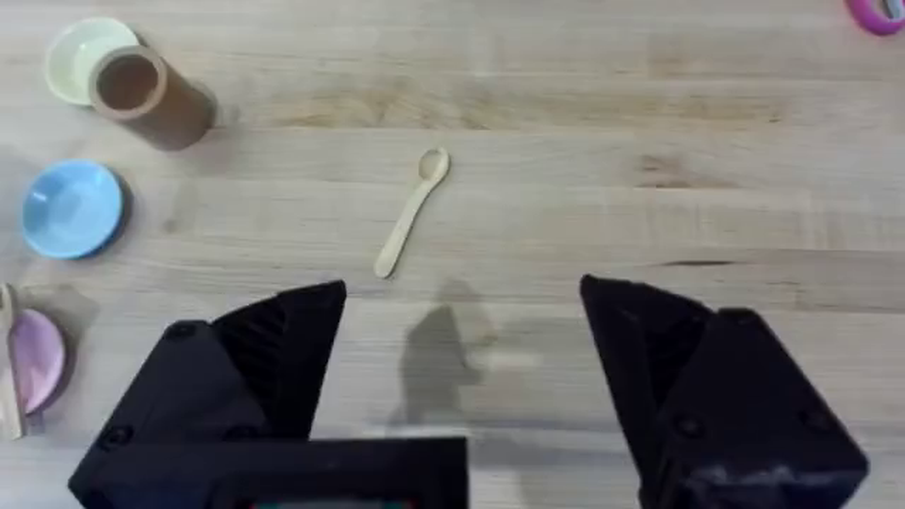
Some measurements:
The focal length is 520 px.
**Judging by the image, how wide do you think the light blue plate is in m? A rough figure will do. Just the number.**
0.08

**What's the distance to the light blue plate from the camera position in m? A rough figure will do. Just the number.**
0.41

